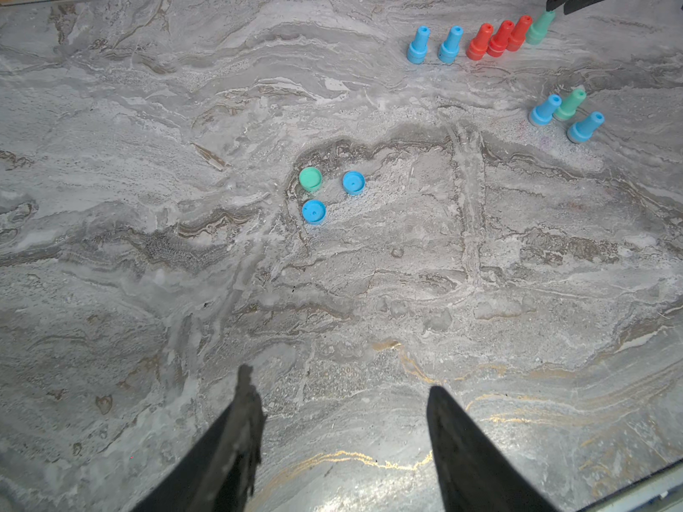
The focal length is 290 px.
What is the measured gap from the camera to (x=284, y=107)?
365mm

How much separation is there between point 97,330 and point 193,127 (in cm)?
23.0

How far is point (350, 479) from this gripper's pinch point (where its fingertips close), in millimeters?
204

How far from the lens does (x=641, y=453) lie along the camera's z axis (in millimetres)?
270

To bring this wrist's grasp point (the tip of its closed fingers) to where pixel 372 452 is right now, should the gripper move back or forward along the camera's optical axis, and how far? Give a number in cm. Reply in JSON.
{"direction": "forward", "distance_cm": 16.2}

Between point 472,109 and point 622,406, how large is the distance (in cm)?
34.9

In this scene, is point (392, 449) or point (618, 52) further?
point (618, 52)

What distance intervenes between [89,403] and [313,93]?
1.271ft

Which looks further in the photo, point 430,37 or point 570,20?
point 570,20

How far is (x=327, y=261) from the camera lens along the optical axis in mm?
307

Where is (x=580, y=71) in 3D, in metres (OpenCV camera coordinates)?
(0.356, -0.257, 0.410)

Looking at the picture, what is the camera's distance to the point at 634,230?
1.103ft

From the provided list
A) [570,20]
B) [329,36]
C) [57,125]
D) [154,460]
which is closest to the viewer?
[154,460]

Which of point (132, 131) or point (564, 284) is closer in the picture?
point (564, 284)

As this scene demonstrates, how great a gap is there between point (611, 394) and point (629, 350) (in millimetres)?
50

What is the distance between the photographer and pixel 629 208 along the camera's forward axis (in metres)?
0.345

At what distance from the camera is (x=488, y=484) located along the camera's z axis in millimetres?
64

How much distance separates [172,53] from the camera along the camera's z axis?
0.382 m

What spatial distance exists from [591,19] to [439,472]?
0.673m

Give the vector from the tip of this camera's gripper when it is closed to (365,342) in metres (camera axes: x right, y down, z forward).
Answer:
(0.023, 0.033, 0.188)

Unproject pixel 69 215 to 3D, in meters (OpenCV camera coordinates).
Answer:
(-0.289, -0.041, 0.307)

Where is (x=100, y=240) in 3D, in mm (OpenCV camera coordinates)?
(-249, -16, 301)

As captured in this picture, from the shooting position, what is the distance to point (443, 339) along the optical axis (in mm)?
290

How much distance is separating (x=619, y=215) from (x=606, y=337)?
0.478 ft

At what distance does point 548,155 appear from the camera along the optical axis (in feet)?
1.188

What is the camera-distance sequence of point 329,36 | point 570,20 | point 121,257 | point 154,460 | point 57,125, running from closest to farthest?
1. point 154,460
2. point 121,257
3. point 57,125
4. point 329,36
5. point 570,20

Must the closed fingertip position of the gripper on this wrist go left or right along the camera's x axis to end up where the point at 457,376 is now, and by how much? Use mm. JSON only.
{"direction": "right", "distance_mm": 111}
